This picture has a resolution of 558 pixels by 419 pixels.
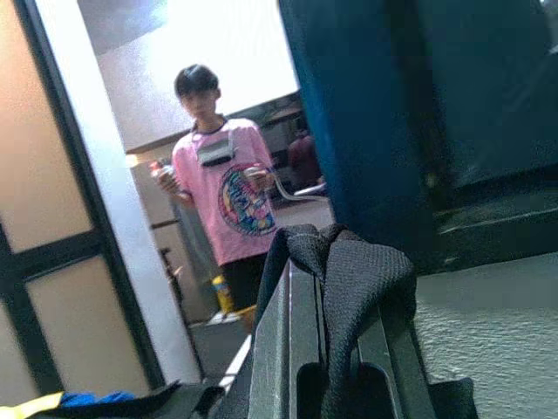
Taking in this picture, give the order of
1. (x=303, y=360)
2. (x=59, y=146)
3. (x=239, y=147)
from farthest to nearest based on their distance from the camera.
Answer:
(x=239, y=147) > (x=59, y=146) > (x=303, y=360)

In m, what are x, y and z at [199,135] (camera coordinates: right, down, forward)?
(-0.321, -0.284, 1.425)

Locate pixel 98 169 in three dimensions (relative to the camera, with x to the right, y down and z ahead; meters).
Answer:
(-0.628, -0.127, 1.229)

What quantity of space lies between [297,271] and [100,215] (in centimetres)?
126.9

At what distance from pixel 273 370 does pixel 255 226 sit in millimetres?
1366

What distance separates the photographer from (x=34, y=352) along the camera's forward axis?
3.093 feet

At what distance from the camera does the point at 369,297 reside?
0.243 ft

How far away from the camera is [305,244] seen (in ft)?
0.292

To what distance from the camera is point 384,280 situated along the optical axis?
7.9 centimetres

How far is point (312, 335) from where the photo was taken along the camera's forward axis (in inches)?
2.82

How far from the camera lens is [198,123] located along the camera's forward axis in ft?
4.691

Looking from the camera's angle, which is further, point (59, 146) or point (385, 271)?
point (59, 146)

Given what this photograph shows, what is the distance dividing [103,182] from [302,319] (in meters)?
1.316

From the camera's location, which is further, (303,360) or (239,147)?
(239,147)

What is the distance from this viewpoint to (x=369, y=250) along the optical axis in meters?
0.090

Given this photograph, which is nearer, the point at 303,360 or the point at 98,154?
the point at 303,360

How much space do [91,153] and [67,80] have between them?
0.831 feet

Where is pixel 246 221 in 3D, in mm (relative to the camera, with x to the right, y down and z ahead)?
(-131, 61, 1425)

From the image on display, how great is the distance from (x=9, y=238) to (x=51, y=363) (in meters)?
0.361

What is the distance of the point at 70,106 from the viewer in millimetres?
1162

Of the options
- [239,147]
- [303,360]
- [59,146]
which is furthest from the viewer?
[239,147]

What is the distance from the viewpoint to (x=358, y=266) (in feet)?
0.275

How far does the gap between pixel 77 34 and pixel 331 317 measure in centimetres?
155.1
